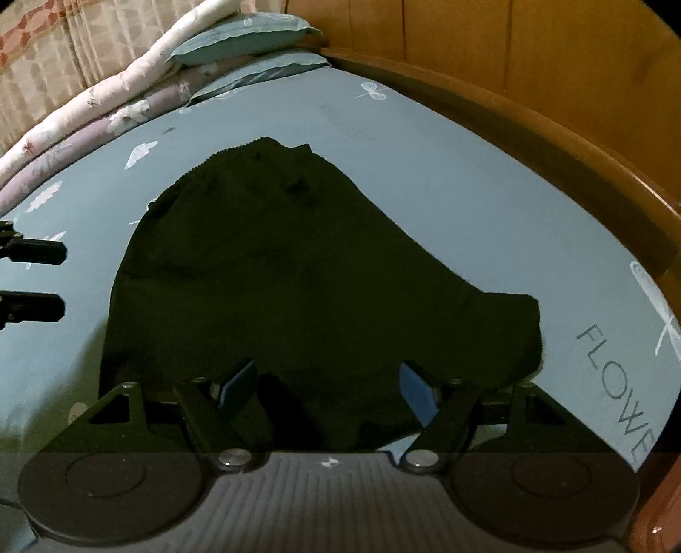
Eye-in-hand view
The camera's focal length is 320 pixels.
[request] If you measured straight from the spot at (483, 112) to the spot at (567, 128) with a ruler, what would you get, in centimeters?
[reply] The segment joining the spot at (483, 112) and the spot at (567, 128) has a length of 13cm.
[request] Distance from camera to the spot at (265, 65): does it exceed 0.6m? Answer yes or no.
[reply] yes
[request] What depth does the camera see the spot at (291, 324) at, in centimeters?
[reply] From the lens, the spot at (291, 324) is about 17cm away.
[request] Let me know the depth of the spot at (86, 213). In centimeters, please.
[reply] From where the picture was taken, the spot at (86, 213) is about 40cm away.
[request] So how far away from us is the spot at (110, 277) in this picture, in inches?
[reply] The distance from the camera to the spot at (110, 277) is 11in.
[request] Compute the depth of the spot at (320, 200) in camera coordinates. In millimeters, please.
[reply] The spot at (320, 200) has a depth from the camera of 241mm.
